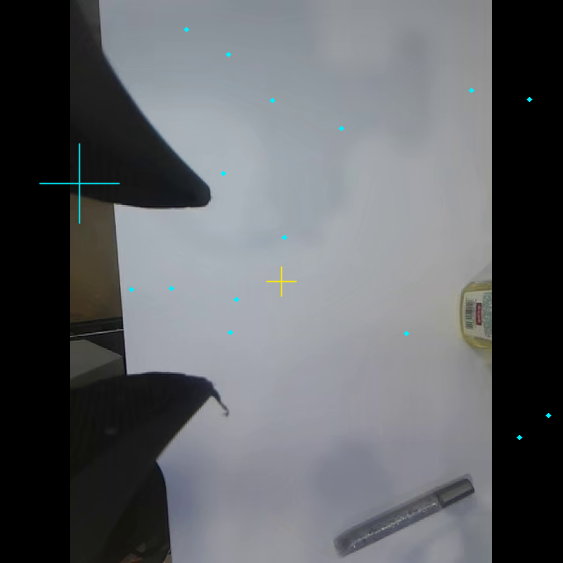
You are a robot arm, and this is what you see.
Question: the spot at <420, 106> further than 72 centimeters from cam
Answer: No

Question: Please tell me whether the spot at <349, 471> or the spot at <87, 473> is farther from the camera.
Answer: The spot at <349, 471>

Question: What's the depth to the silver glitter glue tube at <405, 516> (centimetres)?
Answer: About 37.5 centimeters

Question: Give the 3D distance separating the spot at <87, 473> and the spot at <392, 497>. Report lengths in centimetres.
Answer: About 37.5 centimeters

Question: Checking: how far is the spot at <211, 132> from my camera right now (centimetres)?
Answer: About 37.7 centimeters

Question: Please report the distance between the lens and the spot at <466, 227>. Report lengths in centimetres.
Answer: About 39.8 centimeters

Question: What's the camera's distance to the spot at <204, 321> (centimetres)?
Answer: About 37.2 centimeters

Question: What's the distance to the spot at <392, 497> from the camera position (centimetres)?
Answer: About 38.4 centimeters

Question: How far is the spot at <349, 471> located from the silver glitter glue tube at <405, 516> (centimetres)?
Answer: About 6.0 centimeters

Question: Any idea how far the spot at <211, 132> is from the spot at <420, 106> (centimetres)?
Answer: About 19.0 centimeters

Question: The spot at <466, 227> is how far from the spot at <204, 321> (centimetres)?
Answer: About 25.1 centimeters

